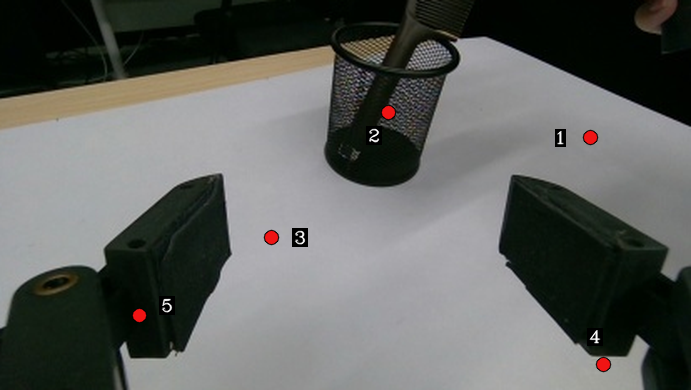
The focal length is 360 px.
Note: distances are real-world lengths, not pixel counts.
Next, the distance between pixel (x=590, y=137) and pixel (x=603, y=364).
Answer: 272 mm
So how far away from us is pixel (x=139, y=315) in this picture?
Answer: 69 mm
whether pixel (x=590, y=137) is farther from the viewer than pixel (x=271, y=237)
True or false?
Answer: true
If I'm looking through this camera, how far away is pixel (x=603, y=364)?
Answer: 203 mm
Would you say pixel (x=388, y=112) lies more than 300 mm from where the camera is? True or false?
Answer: false
